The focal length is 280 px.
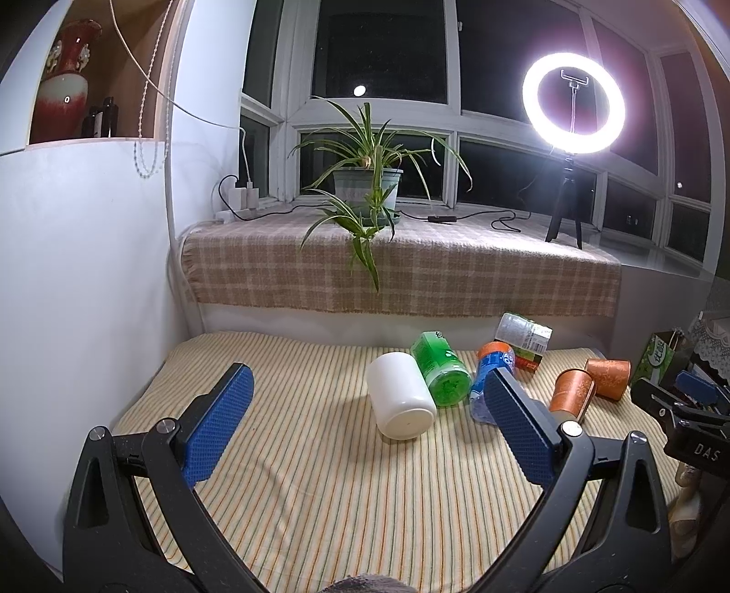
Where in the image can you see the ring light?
(573,98)

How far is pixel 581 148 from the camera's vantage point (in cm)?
43.1

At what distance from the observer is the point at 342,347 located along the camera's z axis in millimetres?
501

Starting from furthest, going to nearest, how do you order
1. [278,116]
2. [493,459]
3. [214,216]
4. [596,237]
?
[596,237] → [278,116] → [214,216] → [493,459]

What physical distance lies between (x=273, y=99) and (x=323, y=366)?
3.601 feet

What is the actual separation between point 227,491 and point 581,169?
5.800 ft

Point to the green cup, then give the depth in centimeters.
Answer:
(440,368), 34.9 centimeters

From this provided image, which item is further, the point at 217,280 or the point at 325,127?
the point at 325,127

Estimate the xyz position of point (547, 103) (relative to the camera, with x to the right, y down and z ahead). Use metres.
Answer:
(0.421, -0.427, 0.439)

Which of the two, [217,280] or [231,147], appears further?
[231,147]

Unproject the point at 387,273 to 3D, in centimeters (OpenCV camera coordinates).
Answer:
(3.6, -2.6, 46.7)

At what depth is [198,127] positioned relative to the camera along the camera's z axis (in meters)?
0.468

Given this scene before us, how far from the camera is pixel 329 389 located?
0.395m

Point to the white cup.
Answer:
[400, 394]

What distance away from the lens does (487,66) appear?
90.2 cm

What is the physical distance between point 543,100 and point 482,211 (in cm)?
71.9

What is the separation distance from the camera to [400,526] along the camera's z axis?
198mm

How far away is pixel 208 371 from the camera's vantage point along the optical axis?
15.65 inches

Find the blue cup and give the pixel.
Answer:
(488, 365)

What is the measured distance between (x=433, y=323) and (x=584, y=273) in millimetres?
341

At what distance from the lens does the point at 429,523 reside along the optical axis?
198mm
